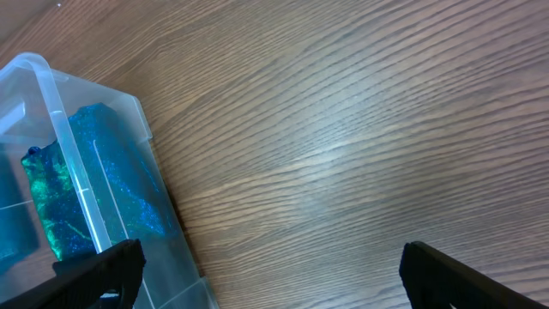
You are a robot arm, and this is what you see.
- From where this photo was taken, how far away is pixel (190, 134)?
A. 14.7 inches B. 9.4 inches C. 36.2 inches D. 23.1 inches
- A
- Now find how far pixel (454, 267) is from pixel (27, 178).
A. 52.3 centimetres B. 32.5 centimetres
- A
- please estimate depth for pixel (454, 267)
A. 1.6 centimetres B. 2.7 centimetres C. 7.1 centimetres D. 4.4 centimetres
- C
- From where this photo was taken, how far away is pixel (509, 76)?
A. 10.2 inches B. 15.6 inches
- A
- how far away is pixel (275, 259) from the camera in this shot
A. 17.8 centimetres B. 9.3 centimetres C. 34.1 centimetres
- C
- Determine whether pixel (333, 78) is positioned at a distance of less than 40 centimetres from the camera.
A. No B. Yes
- B
